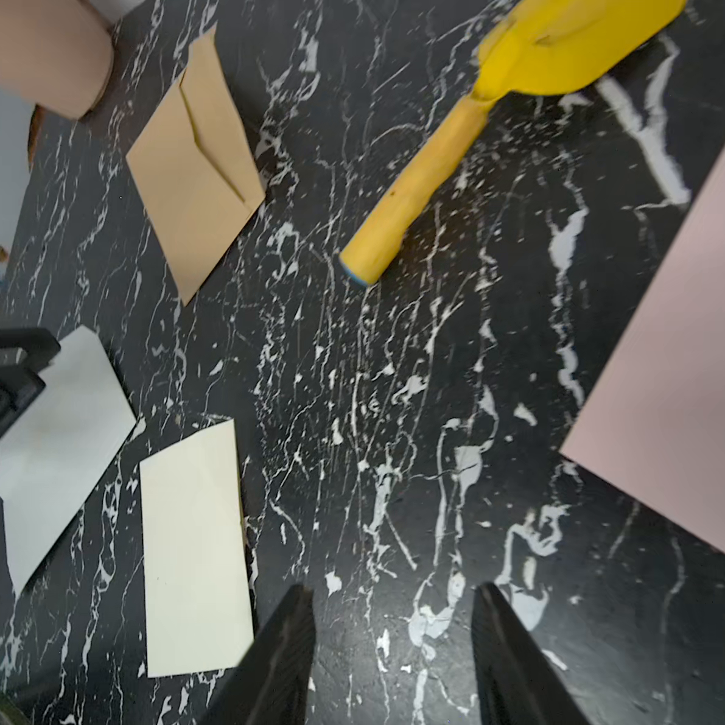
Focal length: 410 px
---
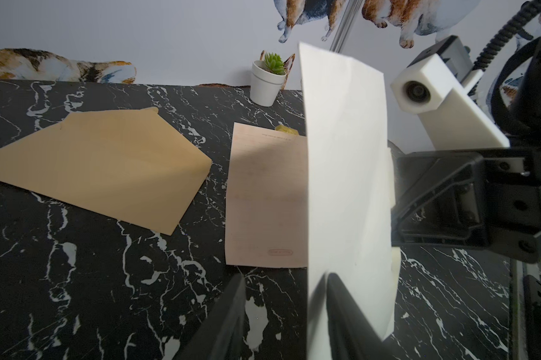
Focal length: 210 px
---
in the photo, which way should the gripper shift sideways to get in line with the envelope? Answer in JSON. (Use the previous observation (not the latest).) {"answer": "left"}
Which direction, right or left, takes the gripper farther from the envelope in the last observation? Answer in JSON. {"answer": "right"}
